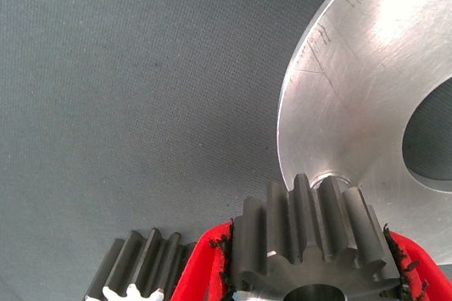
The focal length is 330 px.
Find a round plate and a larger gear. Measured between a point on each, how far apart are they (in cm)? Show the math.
Round plate: at (402, 26), depth ≈ 9.5 cm
Larger gear: at (315, 275), depth ≈ 7.5 cm
Offset in the image plane ≈ 7.0 cm
Depth offset = 9.5 - 7.5 = 2.0 cm
Straight-line distance = √(offset in the image plane² + depth offset²) = √(7.0² + 2.0²) = 7.3 cm
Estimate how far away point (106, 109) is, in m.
0.116
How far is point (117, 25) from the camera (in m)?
0.100
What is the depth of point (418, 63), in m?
0.101
